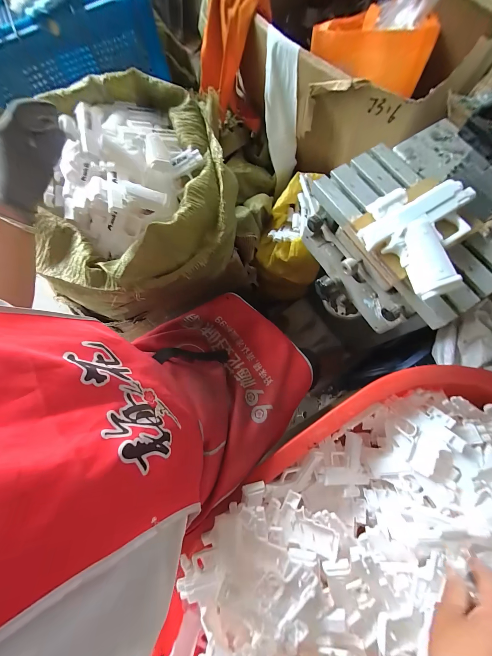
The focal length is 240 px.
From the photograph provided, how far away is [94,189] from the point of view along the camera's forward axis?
429 millimetres

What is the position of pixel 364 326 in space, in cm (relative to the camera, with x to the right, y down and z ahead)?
(45.3, -0.6, 91.8)

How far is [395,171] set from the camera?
0.327 m

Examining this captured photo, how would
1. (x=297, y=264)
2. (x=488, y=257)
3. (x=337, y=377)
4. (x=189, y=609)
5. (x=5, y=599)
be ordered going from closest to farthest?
(x=5, y=599) → (x=488, y=257) → (x=189, y=609) → (x=297, y=264) → (x=337, y=377)

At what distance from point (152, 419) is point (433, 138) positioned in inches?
24.53

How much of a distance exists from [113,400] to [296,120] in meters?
0.789

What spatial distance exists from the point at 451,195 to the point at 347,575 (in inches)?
22.42

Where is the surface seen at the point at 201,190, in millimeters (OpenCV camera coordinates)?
(-83, -256, 445)

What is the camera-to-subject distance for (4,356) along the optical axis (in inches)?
7.06

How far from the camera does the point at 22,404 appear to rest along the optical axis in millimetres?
171

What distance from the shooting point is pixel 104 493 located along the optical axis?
0.168 metres

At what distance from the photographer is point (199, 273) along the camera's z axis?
626 mm

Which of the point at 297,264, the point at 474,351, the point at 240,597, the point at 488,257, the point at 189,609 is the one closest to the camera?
the point at 488,257

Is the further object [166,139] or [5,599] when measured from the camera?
[166,139]

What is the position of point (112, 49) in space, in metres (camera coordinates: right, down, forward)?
(-0.361, -0.752, 0.648)

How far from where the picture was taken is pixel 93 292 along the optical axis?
47.7cm

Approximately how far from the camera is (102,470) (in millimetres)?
172

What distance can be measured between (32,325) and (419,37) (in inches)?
34.22

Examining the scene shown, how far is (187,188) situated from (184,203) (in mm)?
44

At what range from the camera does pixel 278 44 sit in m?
0.525

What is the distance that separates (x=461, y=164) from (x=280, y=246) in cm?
44.6

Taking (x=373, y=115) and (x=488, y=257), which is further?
(x=373, y=115)

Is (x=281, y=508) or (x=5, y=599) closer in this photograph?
(x=5, y=599)
